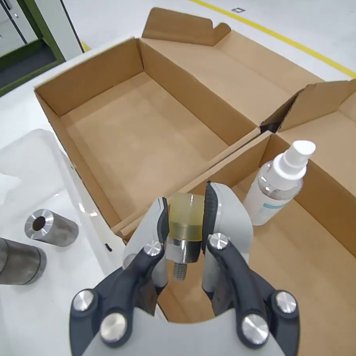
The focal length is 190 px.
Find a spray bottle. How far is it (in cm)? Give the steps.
Location: (278, 188)
Endpoints: (263, 163), (294, 196)
Apparent size = √((294 - 263)² + (196 - 163)²) = 45 px
True size ≈ 4.0 cm
Distance from the camera = focal length · true size / apparent size = 190 · 4.0 / 45 = 16.9 cm
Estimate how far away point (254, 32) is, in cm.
161.9
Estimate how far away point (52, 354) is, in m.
0.207
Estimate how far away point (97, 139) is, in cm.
33.3
